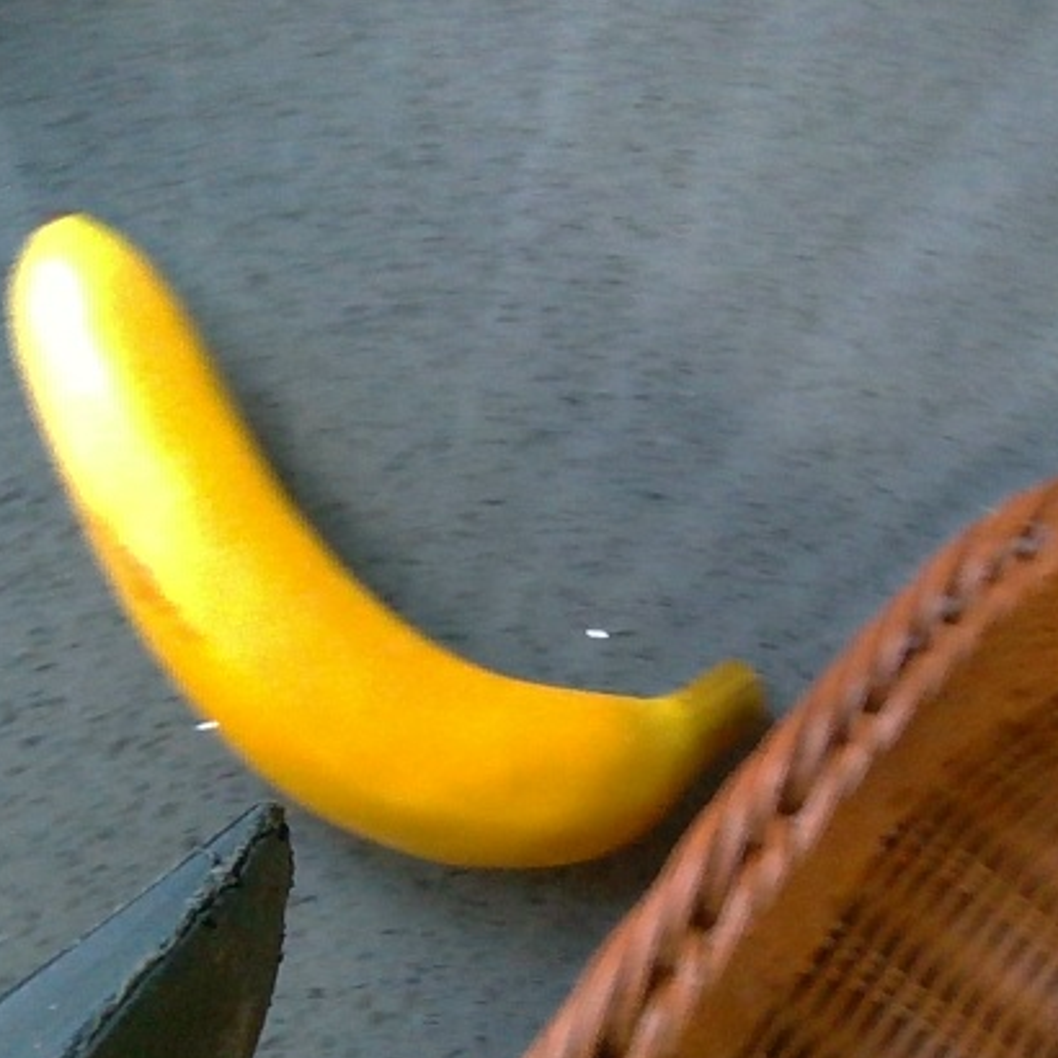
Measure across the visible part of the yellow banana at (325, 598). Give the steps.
Physical size: about 14.9 cm
Edge pixels: (28, 394), (651, 823)
Apparent size = sqrt((651 - 28)^2 + (823 - 394)^2) = 756 px
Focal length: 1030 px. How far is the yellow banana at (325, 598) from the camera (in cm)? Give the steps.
Depth = focal length * physical size / apparent size = 1030 * 14.9 / 756 = 20.3 cm
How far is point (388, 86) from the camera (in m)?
0.278
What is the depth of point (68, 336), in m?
0.198
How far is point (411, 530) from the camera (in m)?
0.238
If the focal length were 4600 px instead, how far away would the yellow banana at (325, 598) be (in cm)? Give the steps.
Depth = focal length * physical size / apparent size = 4600 * 14.9 / 756 = 90.7 cm
